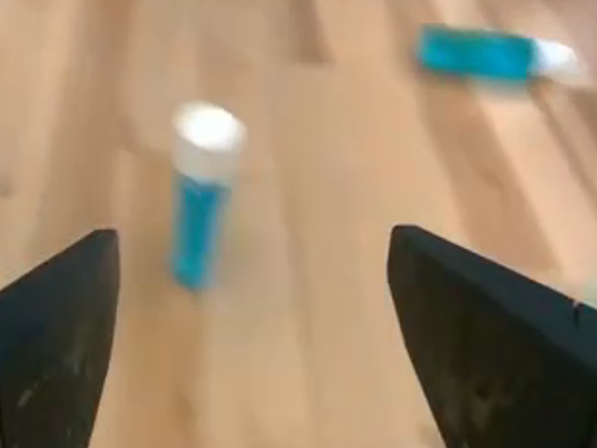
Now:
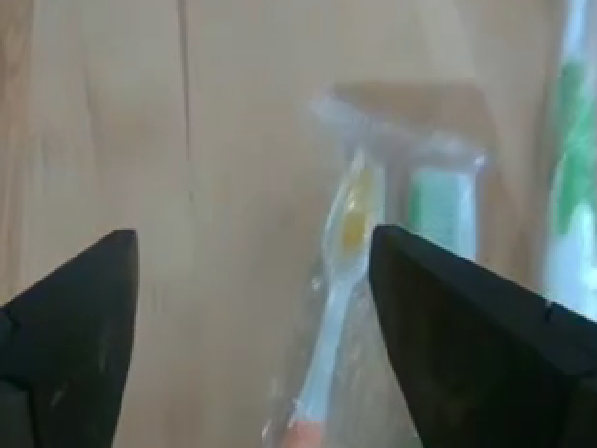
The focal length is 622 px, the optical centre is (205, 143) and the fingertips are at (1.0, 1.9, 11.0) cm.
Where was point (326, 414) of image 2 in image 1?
out of view
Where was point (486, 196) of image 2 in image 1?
out of view
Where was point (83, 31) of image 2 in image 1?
[244, 382]
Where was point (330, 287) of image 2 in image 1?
out of view
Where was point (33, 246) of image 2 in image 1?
out of view
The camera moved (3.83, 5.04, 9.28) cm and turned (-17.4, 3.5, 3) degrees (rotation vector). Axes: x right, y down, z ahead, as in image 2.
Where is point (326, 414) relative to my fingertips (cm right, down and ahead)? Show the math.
Match in image 1: out of view, so can't triangulate
Depth ≈ 14.3 cm
Right of the camera = (x - centre x) · depth / focal length = (326 - 205) · 14.3 / 622 = 2.8 cm
Down from the camera = (y - centre y) · depth / focal length = (414 - 143) · 14.3 / 622 = 6.2 cm
Offset = (right, down, depth) - fingertips = (2.8, 6.2, 14.3) - (1.0, 1.9, 11.0) = (1.8, 4.3, 3.3) cm
Between the fingers? no
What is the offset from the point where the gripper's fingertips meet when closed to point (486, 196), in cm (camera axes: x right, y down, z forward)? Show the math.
Match in image 1: out of view, so can't triangulate
Depth ≈ 17.2 cm
Right of the camera = (x - centre x) · depth / focal length = (486 - 205) · 17.2 / 622 = 7.8 cm
Down from the camera = (y - centre y) · depth / focal length = (196 - 143) · 17.2 / 622 = 1.5 cm
Offset = (right, down, depth) - fingertips = (7.8, 1.5, 17.2) - (1.0, 1.9, 11.0) = (6.8, -0.4, 6.2) cm
Between the fingers? no
